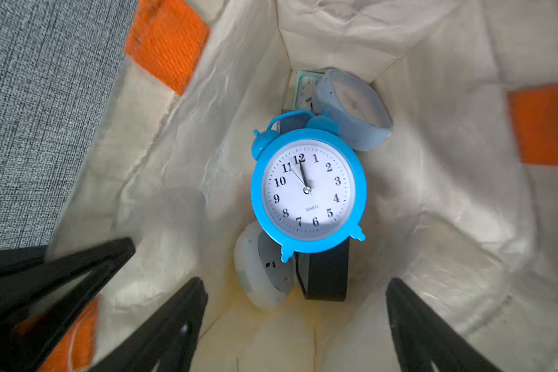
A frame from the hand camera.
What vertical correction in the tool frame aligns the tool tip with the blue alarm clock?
Up by 8 mm
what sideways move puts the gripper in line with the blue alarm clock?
Right by 6 mm
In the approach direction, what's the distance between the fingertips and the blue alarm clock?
About 84 mm
